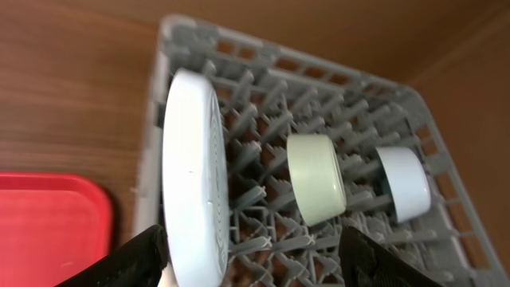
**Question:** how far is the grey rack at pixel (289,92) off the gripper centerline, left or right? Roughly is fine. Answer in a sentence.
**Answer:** Centering the tool tip on the grey rack calls for a sideways translation of 62 mm to the right.

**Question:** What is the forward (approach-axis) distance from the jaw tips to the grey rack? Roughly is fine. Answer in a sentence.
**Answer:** The axial distance from the jaws to the grey rack is 373 mm.

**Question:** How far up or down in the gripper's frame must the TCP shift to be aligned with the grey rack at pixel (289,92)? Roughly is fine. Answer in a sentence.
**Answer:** The gripper's vertical error to the grey rack at pixel (289,92), expressed in its own frame, is 36 mm down.

